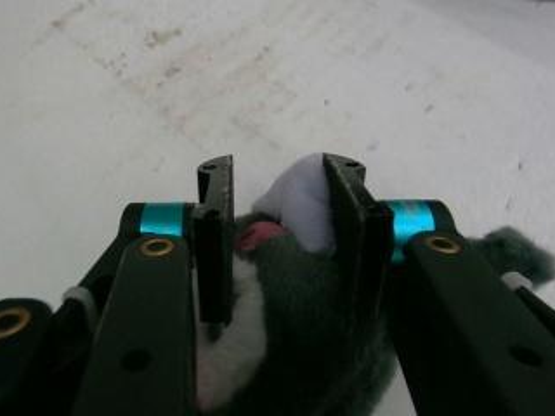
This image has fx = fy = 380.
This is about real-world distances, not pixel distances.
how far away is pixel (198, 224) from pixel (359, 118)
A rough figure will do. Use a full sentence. The distance from pixel (359, 118) to pixel (198, 224) is 4 inches.
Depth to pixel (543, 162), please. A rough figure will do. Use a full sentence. Pixel (543, 162) has a depth from the camera of 6 inches.
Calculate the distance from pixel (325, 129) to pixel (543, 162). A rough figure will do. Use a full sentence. distance from pixel (325, 129) to pixel (543, 162) is roughly 3 inches
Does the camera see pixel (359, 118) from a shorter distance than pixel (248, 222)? No.
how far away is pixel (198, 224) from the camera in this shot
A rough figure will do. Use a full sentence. The distance from the camera to pixel (198, 224) comes out to 3 inches.
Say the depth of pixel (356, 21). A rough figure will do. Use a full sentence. The scene depth at pixel (356, 21) is 8 inches.
